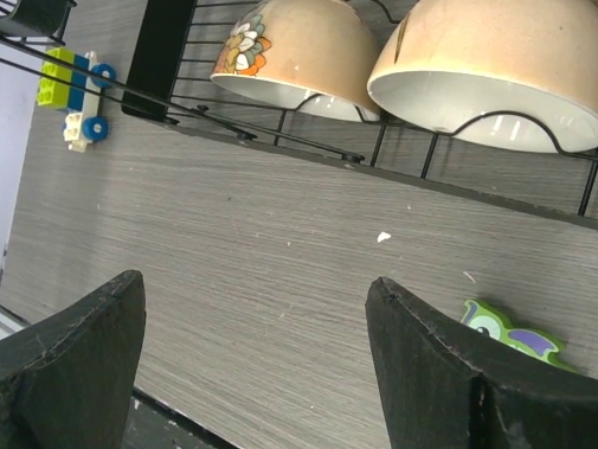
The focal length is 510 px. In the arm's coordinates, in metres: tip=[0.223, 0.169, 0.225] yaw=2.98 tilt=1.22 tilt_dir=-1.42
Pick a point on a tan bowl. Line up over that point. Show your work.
Tan bowl: pixel (301, 51)
Spot straight below the gripper: (487, 313)
Error right in the image ≈ -0.052 m
Error up in the image ≈ 0.143 m
Image right, in the arm's axes = (cos(yaw), sin(yaw)) = (cos(2.98), sin(2.98)) = (-0.987, 0.161)
Image up, in the arm's axes = (-sin(yaw), cos(yaw)) = (-0.161, -0.987)
Move = error right * image right + error up * image up = -0.052 * (-0.987, 0.161) + 0.143 * (-0.161, -0.987) = (0.028, -0.150) m
Goal = tip + move = (0.223, 0.169) + (0.028, -0.150) = (0.251, 0.019) m
Distance to move = sqrt(0.028^2 + (-0.150)^2) = 0.153 m
Lined up before the move (within 0.02 m)? 0.153 >= 0.02, so no
